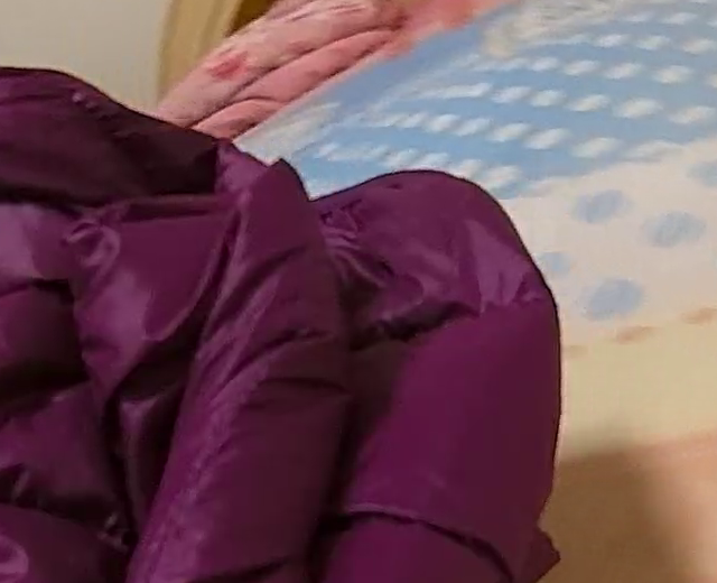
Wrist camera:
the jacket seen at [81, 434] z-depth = 12 cm
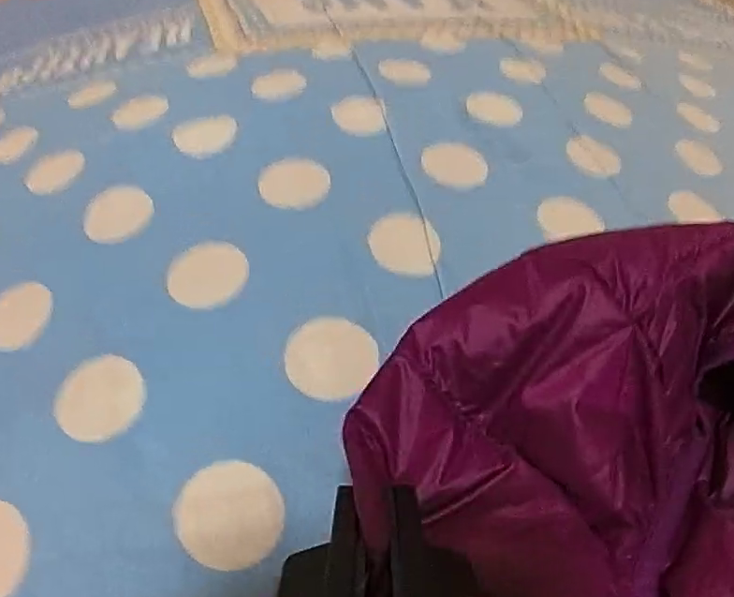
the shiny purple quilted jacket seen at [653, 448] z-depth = 14 cm
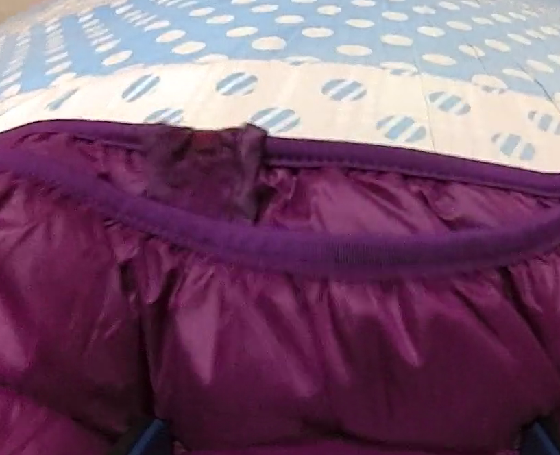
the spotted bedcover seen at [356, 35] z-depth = 37 cm
